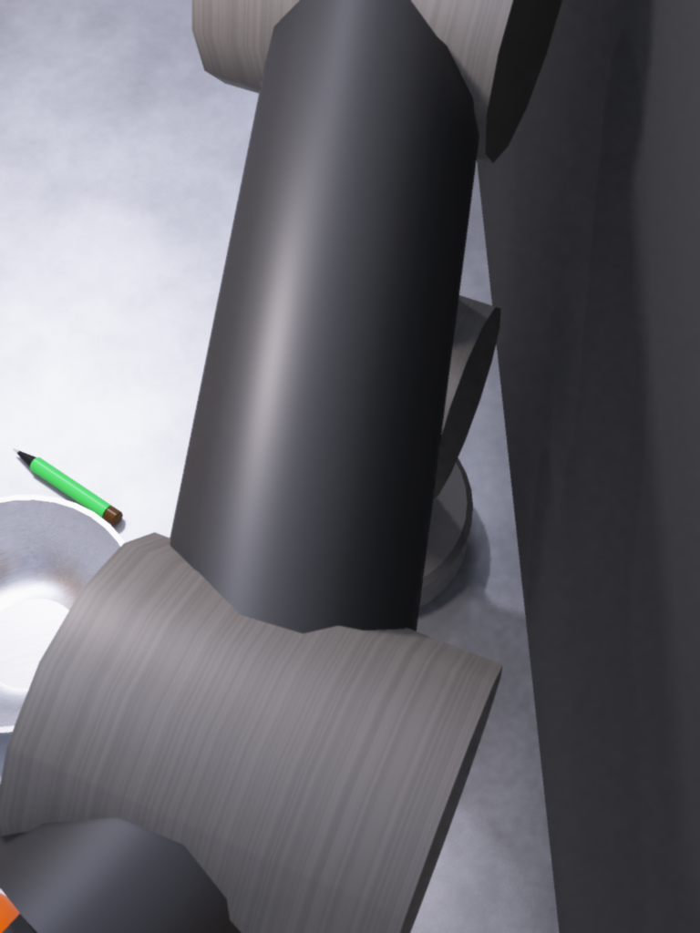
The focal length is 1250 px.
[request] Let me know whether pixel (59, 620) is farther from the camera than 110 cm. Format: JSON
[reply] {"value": false}
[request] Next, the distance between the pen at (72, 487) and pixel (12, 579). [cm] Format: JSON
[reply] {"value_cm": 6.9}
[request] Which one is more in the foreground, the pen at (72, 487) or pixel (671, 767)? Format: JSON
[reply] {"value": "pixel (671, 767)"}
